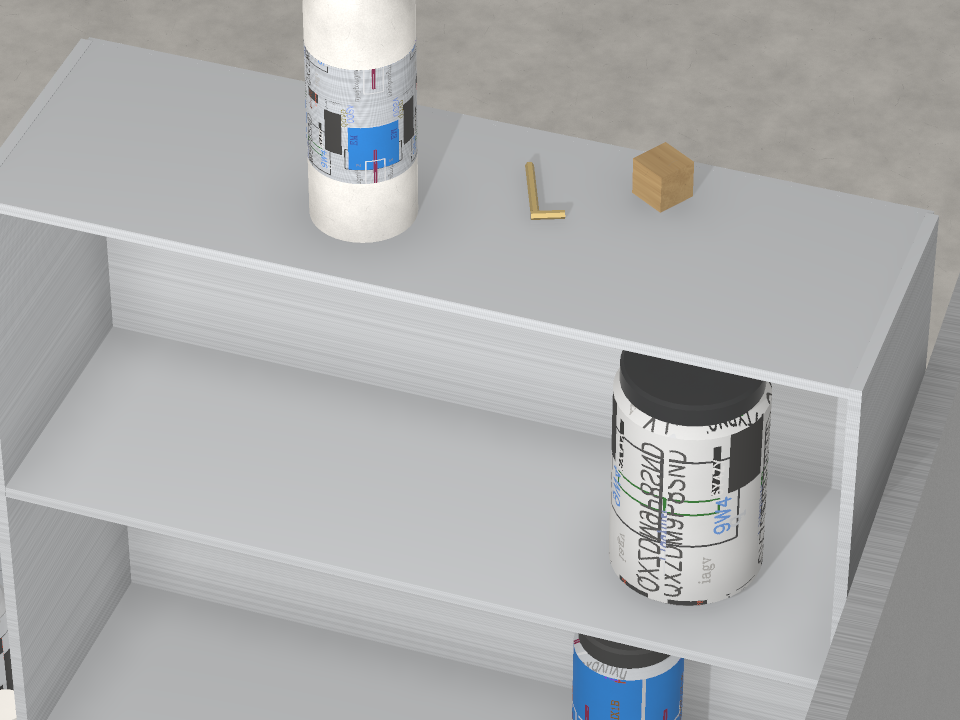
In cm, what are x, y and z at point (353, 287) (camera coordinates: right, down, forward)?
(-6.8, -3.9, 225.0)

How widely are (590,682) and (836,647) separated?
0.35 m

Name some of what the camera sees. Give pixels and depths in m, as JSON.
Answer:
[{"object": "jar", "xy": [687, 479], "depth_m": 2.291}]

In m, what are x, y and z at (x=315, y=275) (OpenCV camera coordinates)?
(-0.089, -0.046, 2.254)

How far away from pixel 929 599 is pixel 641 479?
0.20 meters

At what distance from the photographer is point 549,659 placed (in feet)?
8.54

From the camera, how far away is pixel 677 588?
2342 millimetres

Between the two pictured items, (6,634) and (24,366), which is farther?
(6,634)

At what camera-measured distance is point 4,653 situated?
2.81m

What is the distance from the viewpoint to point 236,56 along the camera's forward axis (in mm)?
5074

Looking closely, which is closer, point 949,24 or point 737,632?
point 737,632

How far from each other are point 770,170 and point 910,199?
169mm

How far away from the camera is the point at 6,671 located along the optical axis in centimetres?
282.6

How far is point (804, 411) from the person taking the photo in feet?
7.90

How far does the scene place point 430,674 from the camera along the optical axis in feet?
8.60

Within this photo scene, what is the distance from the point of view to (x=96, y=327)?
99.48 inches

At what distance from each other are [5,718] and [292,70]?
240.4 centimetres

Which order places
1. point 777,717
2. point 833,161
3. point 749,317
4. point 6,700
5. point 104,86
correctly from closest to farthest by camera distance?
point 749,317 → point 104,86 → point 777,717 → point 6,700 → point 833,161
